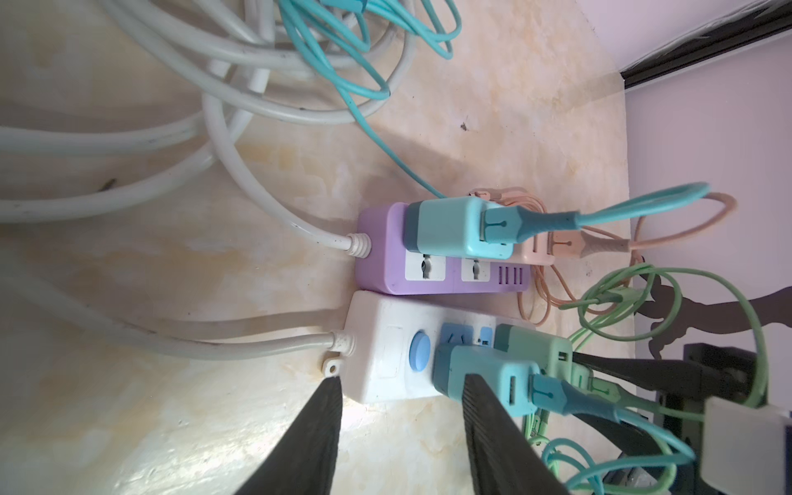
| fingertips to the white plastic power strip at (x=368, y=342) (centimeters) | 5.2 |
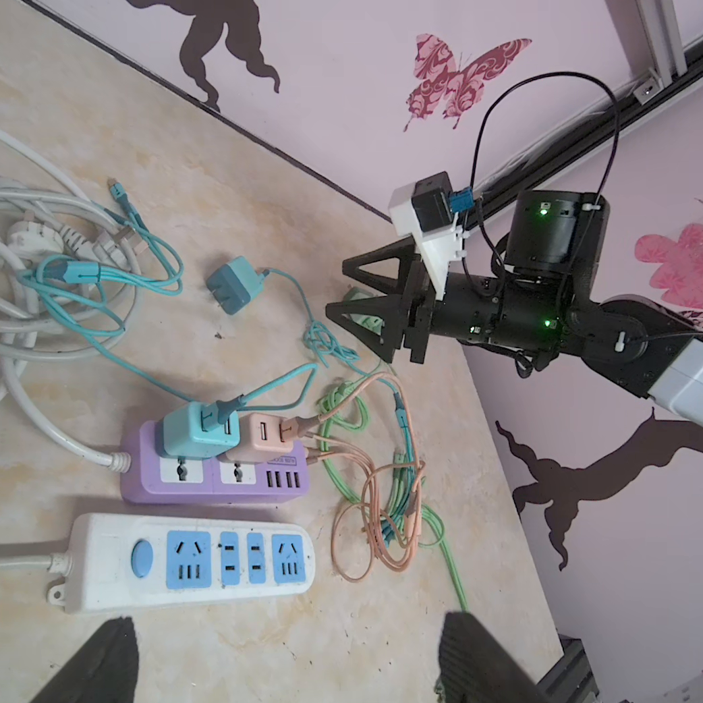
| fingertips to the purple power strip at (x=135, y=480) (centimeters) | 23.0 |
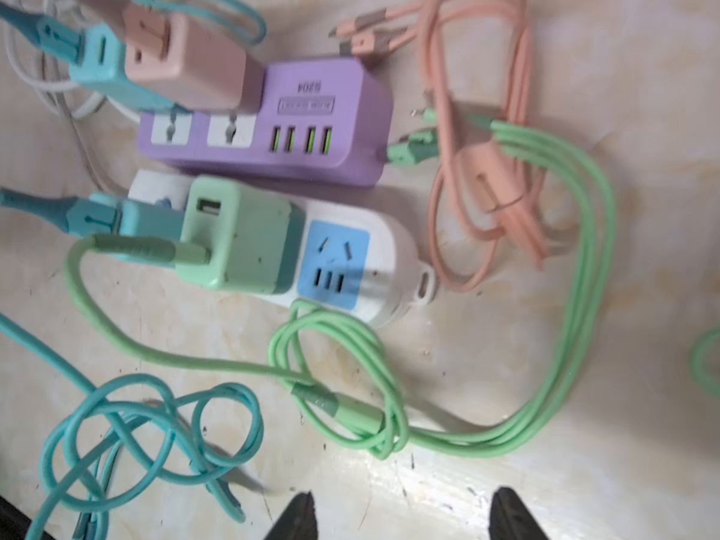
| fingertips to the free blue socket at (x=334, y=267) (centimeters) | 11.0 |
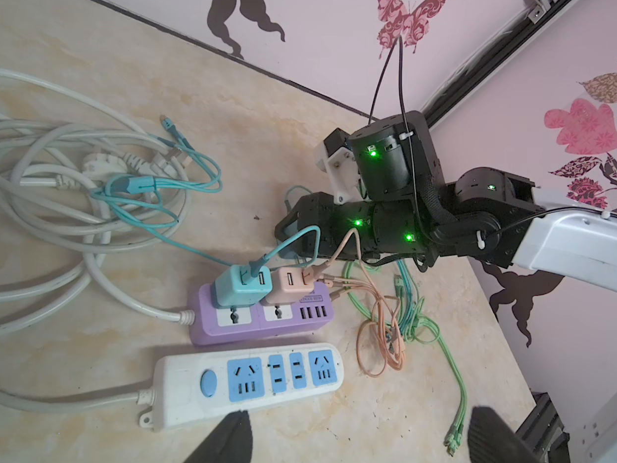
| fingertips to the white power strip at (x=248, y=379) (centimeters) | 24.7 |
